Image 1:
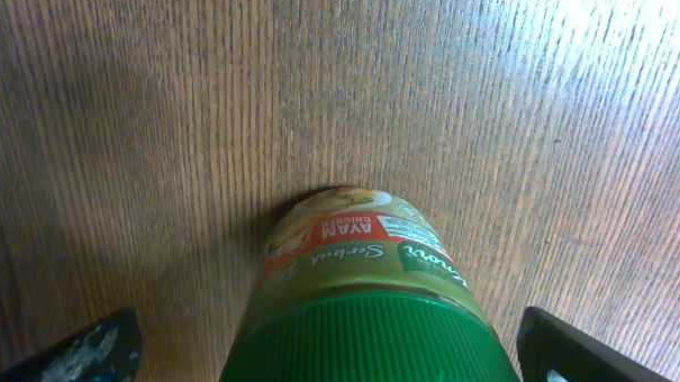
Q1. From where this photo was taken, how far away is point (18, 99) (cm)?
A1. approximately 11.4 centimetres

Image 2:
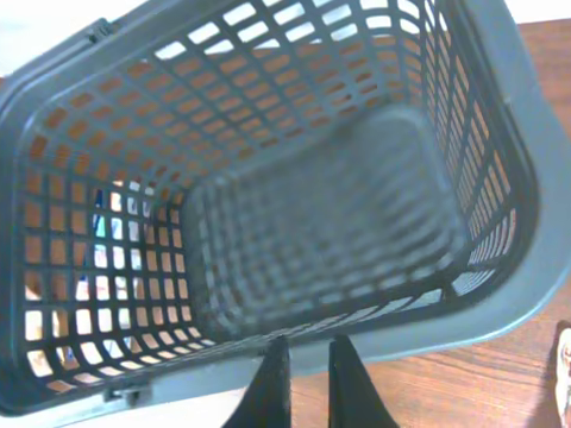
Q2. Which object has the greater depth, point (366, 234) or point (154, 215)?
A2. point (154, 215)

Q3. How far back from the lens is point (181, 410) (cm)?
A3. approximately 54.5 centimetres

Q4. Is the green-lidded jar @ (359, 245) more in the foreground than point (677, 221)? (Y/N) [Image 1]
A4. Y

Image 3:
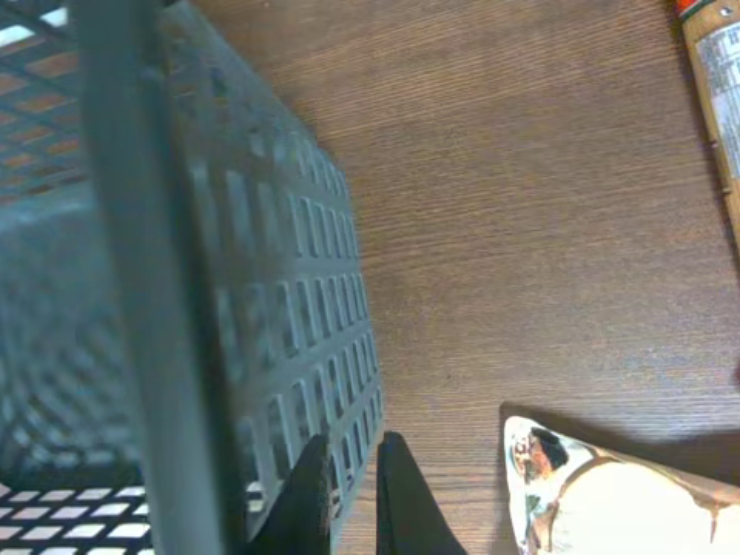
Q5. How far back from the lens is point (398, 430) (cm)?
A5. approximately 36.2 centimetres

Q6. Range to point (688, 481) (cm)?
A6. approximately 30.0 centimetres

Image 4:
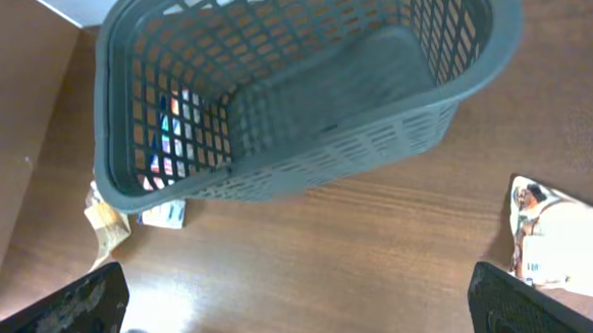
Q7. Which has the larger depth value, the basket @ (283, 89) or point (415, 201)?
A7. the basket @ (283, 89)

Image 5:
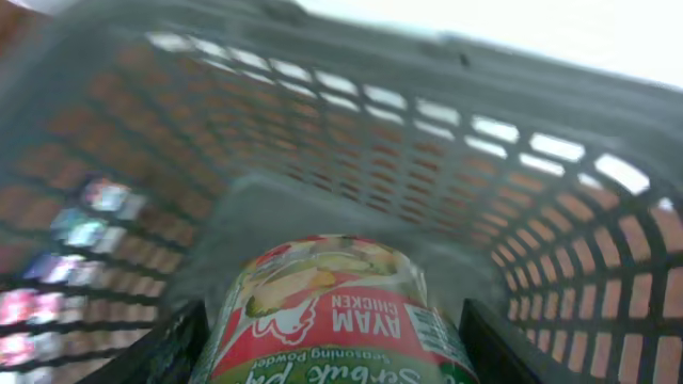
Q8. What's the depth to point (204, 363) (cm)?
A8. approximately 7.3 centimetres

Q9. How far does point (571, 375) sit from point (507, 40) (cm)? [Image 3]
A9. approximately 22.5 centimetres

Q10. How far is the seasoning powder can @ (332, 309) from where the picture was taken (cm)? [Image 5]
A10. approximately 6.8 centimetres

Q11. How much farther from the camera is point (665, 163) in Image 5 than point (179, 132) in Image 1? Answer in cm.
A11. 4.9 centimetres

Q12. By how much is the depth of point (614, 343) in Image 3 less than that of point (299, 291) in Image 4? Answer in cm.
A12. 21.5 centimetres

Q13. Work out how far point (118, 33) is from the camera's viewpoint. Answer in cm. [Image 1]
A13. approximately 10.8 centimetres

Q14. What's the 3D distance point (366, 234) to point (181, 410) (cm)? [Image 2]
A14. approximately 35.7 centimetres

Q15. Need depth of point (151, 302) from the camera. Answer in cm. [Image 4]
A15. approximately 64.7 centimetres

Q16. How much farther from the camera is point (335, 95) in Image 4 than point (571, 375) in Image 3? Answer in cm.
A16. 23.2 centimetres

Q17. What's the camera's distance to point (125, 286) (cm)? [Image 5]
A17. approximately 35.1 centimetres

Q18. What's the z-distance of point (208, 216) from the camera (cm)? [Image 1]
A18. approximately 13.2 centimetres

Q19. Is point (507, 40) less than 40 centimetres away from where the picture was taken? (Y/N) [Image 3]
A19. Y

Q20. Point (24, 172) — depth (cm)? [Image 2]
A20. approximately 38.7 centimetres

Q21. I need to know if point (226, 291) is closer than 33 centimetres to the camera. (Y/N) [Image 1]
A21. Y

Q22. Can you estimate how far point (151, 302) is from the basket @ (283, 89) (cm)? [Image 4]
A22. approximately 48.3 centimetres

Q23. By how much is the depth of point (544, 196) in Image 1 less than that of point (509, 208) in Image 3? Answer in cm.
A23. 20.3 centimetres

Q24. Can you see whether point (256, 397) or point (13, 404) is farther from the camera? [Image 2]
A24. point (13, 404)

